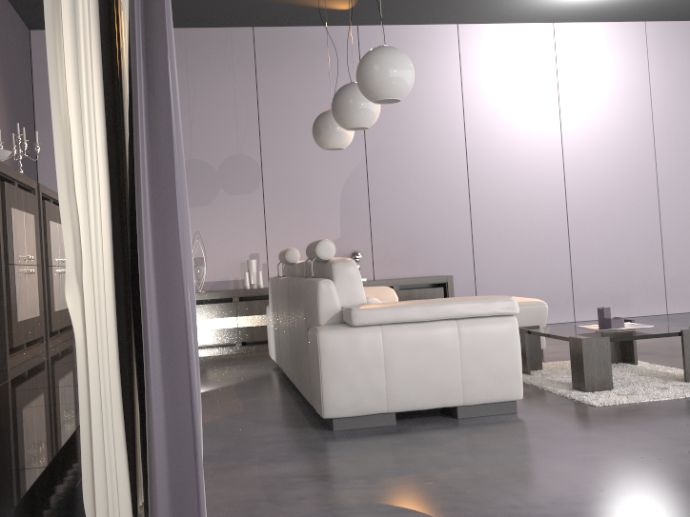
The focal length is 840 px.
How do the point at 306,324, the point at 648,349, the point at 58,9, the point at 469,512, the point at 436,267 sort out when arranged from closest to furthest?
the point at 58,9, the point at 469,512, the point at 306,324, the point at 648,349, the point at 436,267

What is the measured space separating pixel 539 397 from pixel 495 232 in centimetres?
416

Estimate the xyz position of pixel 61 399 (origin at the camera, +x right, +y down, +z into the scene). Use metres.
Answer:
(-1.04, 0.52, 3.12)

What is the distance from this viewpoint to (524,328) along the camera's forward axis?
508 cm

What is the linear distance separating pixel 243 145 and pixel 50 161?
1731mm

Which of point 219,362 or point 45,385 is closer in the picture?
point 45,385

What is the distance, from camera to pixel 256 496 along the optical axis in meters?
2.74

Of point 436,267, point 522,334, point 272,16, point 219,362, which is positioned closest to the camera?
point 522,334

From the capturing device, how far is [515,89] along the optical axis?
8.31 m

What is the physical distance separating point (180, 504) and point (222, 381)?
11.7 feet

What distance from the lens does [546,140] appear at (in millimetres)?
8355

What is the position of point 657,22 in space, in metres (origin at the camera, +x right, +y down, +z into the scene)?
(3.20, -2.42, 8.58)

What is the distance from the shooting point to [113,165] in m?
2.25

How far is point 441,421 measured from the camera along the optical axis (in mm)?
3786

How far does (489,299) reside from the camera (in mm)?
3829

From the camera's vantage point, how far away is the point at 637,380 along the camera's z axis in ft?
14.7

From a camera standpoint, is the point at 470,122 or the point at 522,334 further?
the point at 470,122

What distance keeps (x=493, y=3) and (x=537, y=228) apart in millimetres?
2215

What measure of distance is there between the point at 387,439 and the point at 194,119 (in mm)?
5006

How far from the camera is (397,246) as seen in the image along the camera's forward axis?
318 inches

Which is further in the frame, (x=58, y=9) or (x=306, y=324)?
(x=306, y=324)

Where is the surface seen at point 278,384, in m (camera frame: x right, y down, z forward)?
(-0.42, 0.79, 5.32)

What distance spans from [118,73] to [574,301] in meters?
6.60
